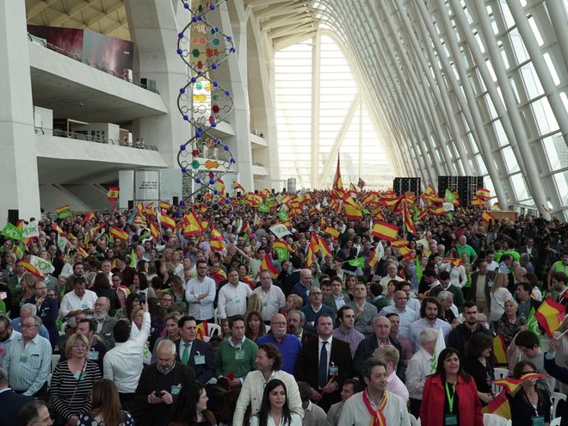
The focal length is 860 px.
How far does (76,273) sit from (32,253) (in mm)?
3836

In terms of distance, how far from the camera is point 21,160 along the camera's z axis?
26443 millimetres

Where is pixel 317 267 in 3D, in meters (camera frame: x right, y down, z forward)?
(0.57, 0.94, 14.81)

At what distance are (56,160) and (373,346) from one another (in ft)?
93.3

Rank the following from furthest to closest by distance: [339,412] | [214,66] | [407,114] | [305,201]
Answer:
[407,114], [305,201], [214,66], [339,412]

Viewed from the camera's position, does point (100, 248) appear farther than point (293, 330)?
Yes

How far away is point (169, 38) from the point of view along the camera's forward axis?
4510cm

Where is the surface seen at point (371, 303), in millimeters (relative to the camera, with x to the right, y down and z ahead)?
(1117, 1156, 10979)

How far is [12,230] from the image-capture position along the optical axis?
16843 millimetres

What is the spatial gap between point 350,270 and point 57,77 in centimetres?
2069

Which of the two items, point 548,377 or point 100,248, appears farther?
point 100,248

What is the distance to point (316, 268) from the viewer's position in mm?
14804

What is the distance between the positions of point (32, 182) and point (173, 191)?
11.8 m

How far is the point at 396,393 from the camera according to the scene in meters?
6.83

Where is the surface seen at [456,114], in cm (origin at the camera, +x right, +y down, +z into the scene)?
(749, -426, 3732)

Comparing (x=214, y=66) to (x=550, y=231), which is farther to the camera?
(x=214, y=66)

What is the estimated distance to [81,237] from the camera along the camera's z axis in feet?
69.5

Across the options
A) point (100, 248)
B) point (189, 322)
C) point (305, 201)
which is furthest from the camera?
point (305, 201)

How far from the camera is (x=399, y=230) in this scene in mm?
23651

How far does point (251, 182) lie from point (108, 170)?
22.0 metres

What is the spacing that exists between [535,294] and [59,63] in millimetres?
25464

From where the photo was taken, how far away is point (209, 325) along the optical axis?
10413mm

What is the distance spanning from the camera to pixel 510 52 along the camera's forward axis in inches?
1013
